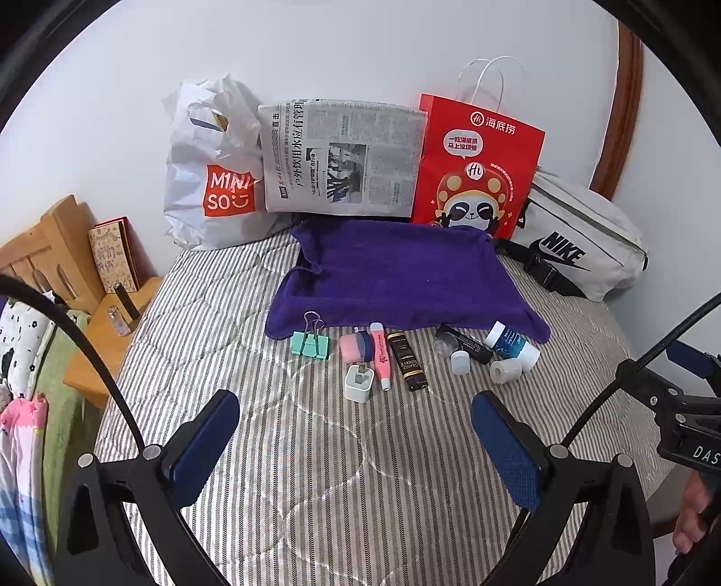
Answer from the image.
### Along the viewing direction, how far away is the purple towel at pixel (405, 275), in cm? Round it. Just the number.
42

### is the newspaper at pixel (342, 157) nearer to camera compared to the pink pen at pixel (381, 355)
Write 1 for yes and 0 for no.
0

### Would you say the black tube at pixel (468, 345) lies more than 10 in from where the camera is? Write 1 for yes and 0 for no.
1

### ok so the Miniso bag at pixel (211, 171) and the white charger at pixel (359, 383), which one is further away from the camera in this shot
Miniso bag

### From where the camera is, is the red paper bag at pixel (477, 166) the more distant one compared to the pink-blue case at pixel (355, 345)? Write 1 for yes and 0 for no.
1

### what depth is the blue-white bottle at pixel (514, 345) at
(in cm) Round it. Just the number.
30

